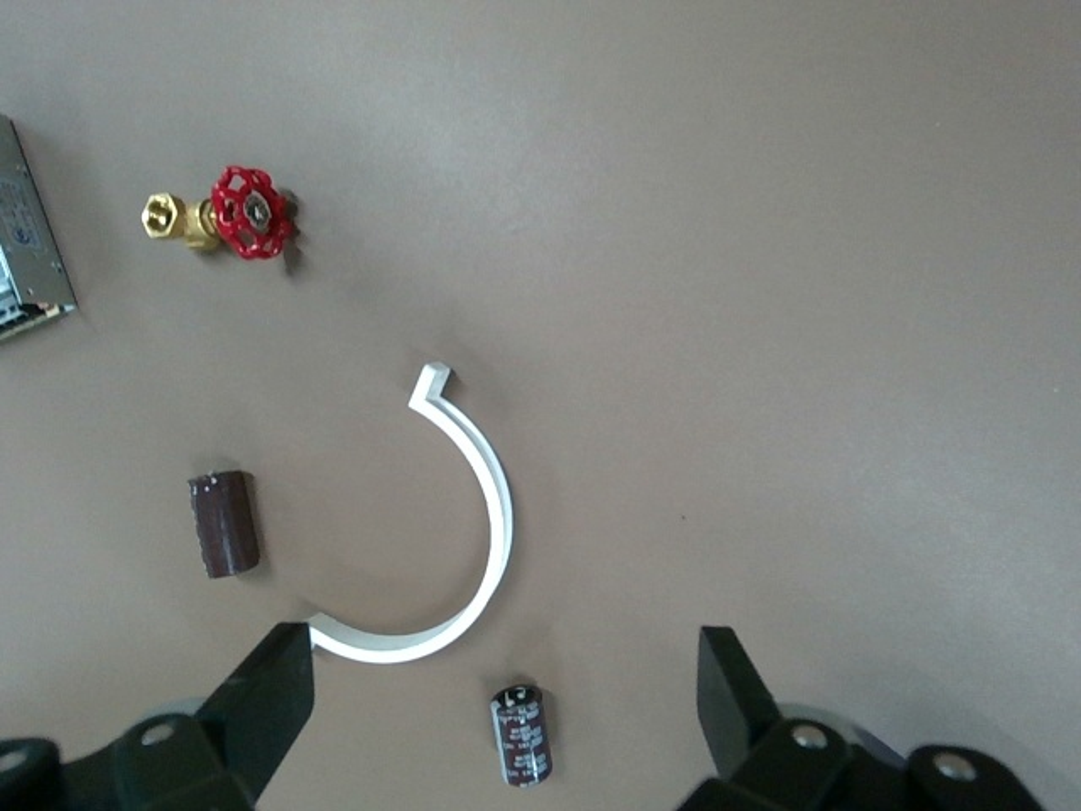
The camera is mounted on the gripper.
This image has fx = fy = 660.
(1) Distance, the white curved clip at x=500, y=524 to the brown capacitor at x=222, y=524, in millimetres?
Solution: approx. 172 mm
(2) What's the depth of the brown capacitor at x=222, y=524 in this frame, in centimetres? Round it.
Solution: approx. 39 cm
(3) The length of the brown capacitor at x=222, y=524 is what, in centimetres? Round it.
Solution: approx. 6 cm
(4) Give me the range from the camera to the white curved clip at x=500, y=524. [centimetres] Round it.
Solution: approx. 36 cm
